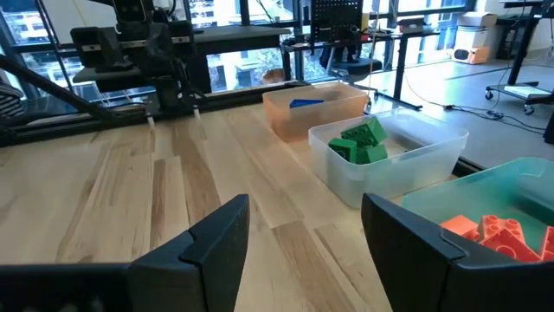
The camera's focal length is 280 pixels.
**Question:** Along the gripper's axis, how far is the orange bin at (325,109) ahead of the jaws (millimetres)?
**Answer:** 421mm

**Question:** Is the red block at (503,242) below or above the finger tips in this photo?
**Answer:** below

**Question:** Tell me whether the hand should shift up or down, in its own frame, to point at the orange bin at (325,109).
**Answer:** down

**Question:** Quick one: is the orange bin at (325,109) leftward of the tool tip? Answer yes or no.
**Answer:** no

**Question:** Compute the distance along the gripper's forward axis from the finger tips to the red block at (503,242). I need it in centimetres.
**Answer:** 11.2cm

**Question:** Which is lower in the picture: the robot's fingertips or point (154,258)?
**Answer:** point (154,258)

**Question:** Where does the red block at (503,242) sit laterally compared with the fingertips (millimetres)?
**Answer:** 189mm to the right

